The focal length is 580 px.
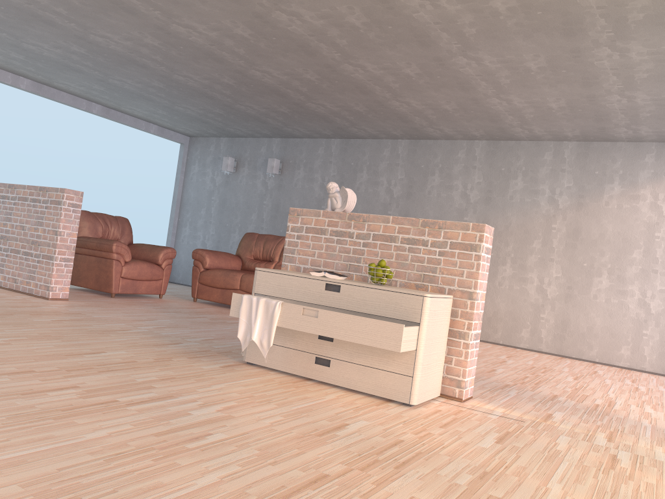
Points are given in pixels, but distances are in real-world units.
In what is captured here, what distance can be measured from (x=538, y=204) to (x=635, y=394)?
280 cm

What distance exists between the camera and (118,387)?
8.77 feet

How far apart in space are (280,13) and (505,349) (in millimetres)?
4298

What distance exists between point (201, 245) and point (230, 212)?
761mm

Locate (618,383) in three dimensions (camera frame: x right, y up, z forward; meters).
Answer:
(2.49, -1.17, 5.02)

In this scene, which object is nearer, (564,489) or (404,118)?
(564,489)

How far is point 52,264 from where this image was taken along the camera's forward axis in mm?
5393

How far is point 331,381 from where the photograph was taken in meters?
3.30

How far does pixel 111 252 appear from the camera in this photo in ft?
20.4

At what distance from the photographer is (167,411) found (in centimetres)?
240

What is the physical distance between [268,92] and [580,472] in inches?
201

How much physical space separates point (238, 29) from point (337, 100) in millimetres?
1838

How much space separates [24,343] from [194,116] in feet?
17.4

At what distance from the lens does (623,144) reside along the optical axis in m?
6.40

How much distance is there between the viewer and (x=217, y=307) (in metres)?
6.76

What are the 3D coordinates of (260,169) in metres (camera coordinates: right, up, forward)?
(-1.11, 1.24, 8.89)

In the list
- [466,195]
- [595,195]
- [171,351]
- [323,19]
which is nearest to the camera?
[171,351]

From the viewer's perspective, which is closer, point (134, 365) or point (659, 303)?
point (134, 365)

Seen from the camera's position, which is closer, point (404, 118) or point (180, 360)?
point (180, 360)

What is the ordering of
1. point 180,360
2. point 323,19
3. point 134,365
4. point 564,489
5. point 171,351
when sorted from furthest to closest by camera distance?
point 323,19 > point 171,351 > point 180,360 > point 134,365 > point 564,489

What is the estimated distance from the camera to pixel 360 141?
806 cm

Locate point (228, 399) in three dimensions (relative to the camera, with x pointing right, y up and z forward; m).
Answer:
(-0.49, -0.71, 2.73)

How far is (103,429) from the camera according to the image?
2077 mm
